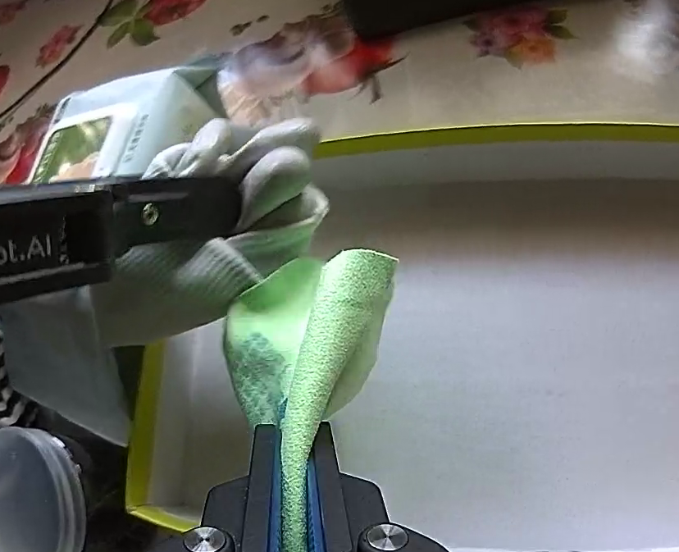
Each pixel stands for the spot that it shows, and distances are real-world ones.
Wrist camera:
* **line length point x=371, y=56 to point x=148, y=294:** 18.0 cm
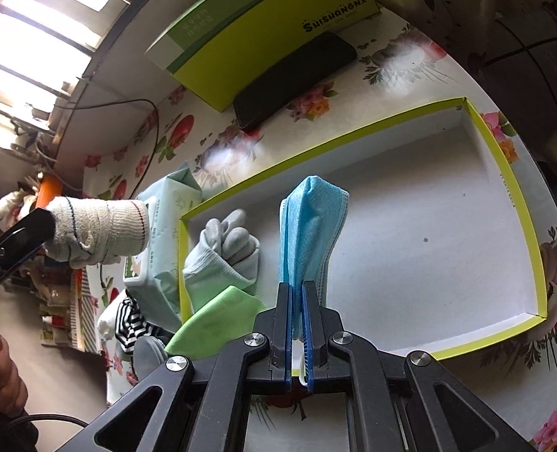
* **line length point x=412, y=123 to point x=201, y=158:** 26.5 cm
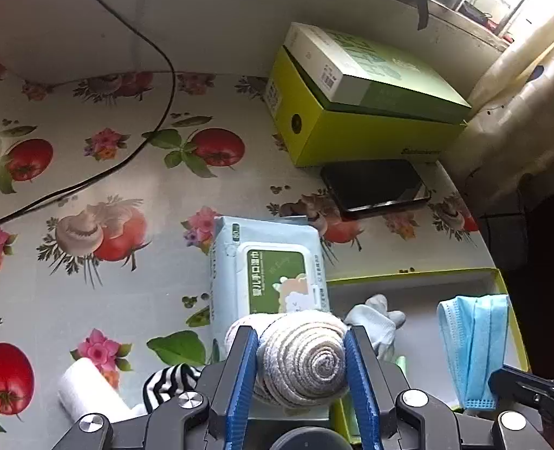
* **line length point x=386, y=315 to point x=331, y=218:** 14.3 cm
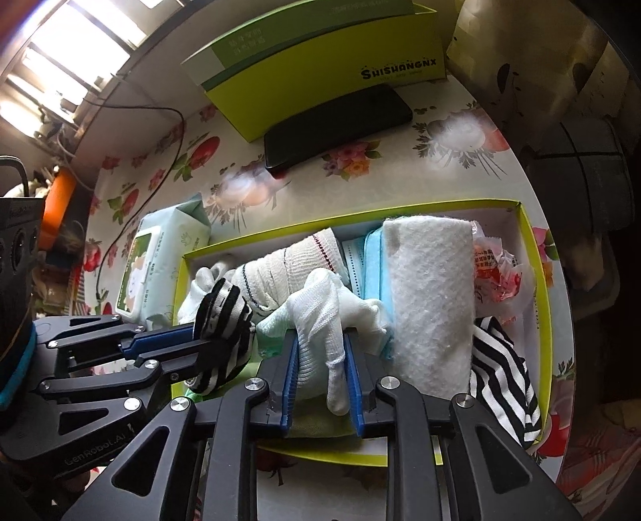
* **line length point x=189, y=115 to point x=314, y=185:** 39.7 cm
